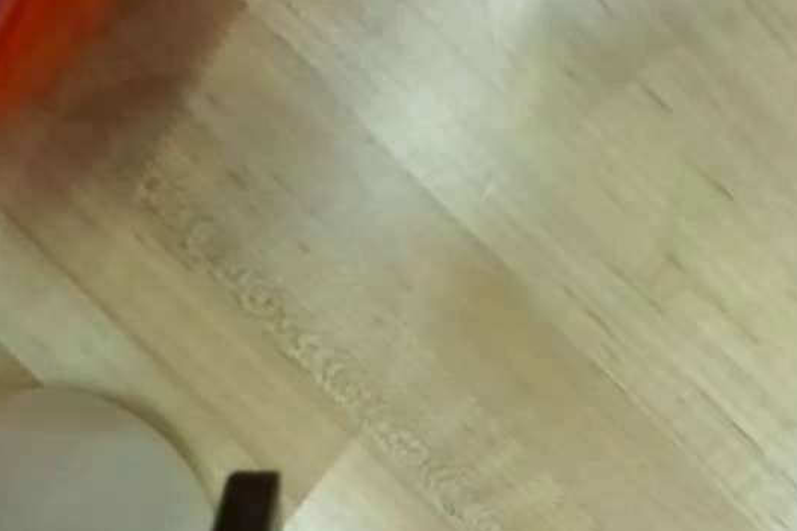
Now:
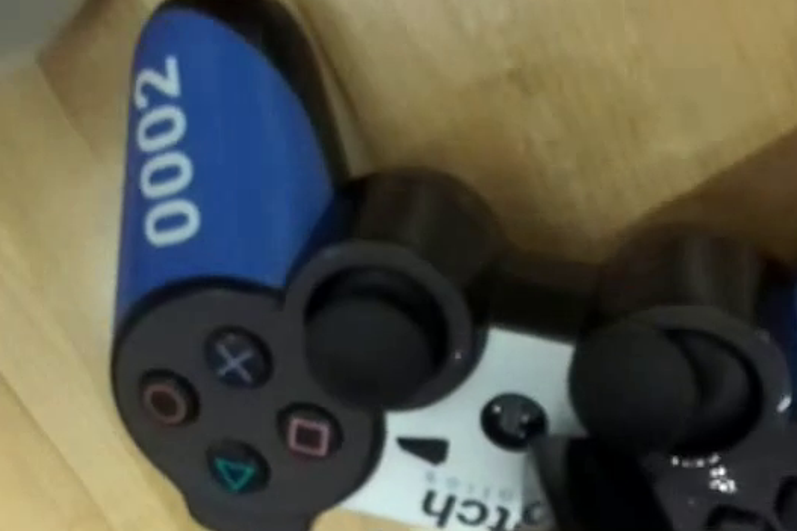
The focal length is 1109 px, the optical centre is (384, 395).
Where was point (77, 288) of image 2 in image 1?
out of view
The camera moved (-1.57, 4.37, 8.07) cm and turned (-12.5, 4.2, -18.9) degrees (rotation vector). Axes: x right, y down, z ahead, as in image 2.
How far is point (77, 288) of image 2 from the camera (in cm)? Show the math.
Match in image 1: out of view, so can't triangulate
Depth by eye ≈ 23.4 cm
